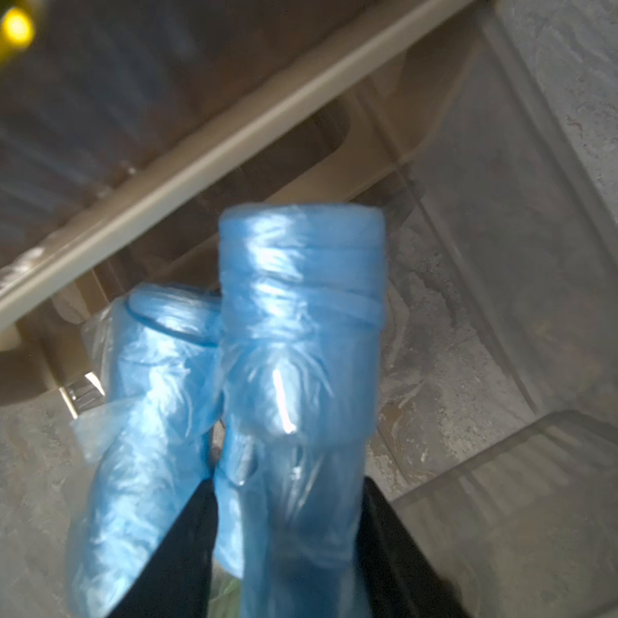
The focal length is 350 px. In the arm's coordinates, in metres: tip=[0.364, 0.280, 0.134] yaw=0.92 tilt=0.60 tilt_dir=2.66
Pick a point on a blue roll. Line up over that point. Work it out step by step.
Blue roll: at (161, 380)
Spot straight below the gripper: (291, 499)
Error right in the image ≈ -0.042 m
Error up in the image ≈ 0.028 m
Image right, in the arm's axes = (cos(yaw), sin(yaw)) = (cos(0.92), sin(0.92)) = (0.606, 0.796)
Image up, in the arm's axes = (-sin(yaw), cos(yaw)) = (-0.796, 0.606)
Move = error right × image right + error up × image up = -0.042 × (0.606, 0.796) + 0.028 × (-0.796, 0.606) = (-0.048, -0.016) m
Target = tip + move = (0.364, 0.280) + (-0.048, -0.016) = (0.316, 0.264) m
Length of the move = √((-0.048)² + (-0.016)²) = 0.051 m
Already lined up (within 0.02 m)? 0.051 ≥ 0.02, so no
